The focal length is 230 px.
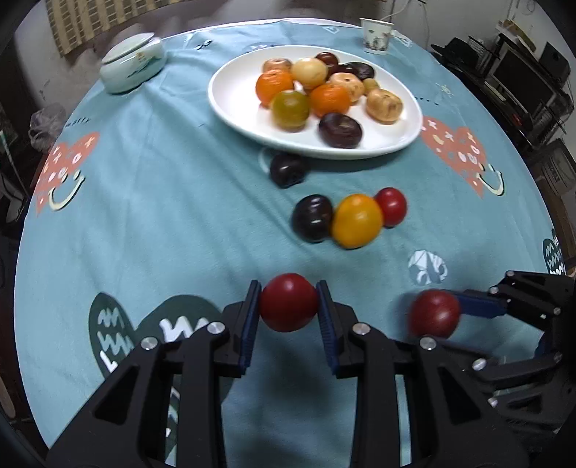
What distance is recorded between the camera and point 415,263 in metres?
0.171

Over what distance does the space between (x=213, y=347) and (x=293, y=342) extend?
87 mm

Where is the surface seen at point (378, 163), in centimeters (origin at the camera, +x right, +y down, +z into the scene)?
(9.1, -7.1, 20.5)

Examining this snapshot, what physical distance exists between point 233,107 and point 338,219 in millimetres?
168

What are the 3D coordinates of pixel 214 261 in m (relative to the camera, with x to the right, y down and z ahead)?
(-0.055, 0.021, 0.162)

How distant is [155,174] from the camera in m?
0.190

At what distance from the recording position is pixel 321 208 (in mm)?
159

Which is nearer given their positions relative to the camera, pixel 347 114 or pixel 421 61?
pixel 347 114

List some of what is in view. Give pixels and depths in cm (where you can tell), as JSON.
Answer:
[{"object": "lidded ceramic dish", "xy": [133, 67], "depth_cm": 22.5}, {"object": "small round fruit", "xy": [288, 302], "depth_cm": 10.5}, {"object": "paper cup", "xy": [376, 35]}, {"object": "white oval plate", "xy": [236, 106], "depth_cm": 21.6}, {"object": "tablecloth", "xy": [159, 216], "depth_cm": 17.3}, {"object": "dark purple fruit", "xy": [312, 218], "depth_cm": 15.8}]

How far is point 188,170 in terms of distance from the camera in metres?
0.193

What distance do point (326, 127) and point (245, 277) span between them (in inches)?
5.83

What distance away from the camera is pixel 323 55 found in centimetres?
23.2

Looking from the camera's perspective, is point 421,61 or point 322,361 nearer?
point 322,361

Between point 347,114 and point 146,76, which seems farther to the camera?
point 146,76

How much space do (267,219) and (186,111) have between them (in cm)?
17.7

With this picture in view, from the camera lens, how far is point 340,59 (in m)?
0.264

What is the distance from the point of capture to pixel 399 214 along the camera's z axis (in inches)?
6.62

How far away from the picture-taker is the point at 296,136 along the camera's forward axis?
0.207m
